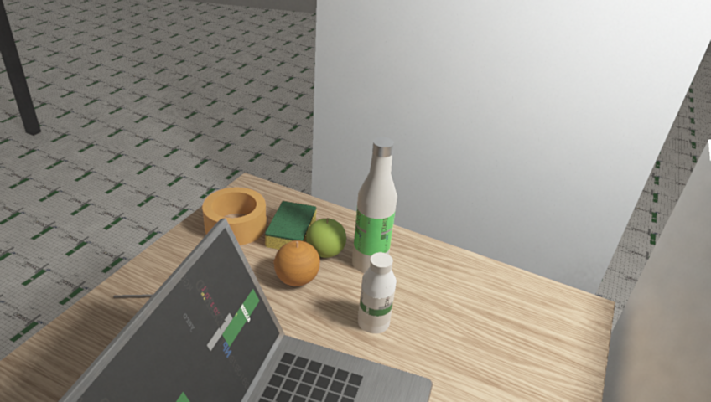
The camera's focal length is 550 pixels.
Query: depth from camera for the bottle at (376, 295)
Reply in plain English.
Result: Looks like 75.2 cm.
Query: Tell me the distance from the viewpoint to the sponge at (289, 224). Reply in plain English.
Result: The camera is 94.0 cm from the sponge at (289, 224).
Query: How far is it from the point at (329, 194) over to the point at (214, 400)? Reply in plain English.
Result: The distance is about 87.1 cm.
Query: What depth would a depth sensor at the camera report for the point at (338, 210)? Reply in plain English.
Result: Depth: 103.5 cm.
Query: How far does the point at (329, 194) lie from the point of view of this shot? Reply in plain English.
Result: It's about 145.7 cm away.
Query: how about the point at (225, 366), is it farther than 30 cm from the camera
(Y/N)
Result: Y.
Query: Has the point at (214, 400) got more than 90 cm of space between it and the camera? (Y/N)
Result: N.
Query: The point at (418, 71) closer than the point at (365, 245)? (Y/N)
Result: N.
